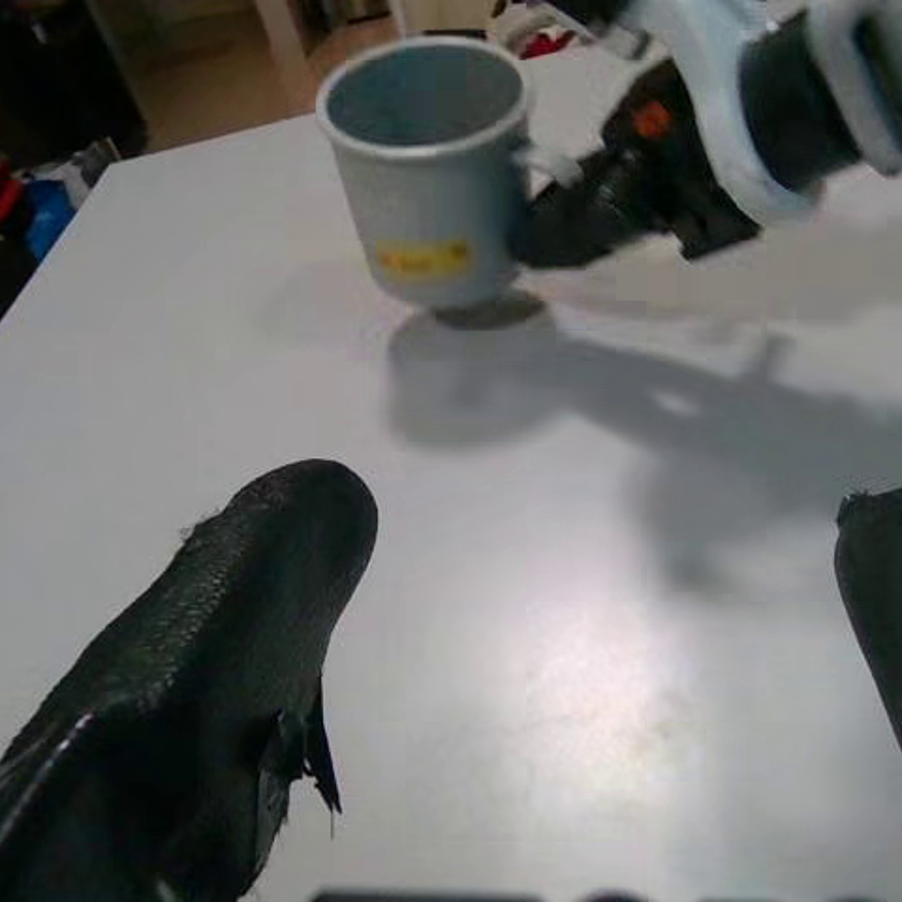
> how wide the mug located at (423,171) is?
approximately 7.6cm
> The mug located at (423,171) — depth?
approximately 27.6cm
> From end to end, how long is the mug located at (423,171)?
approximately 10.8cm
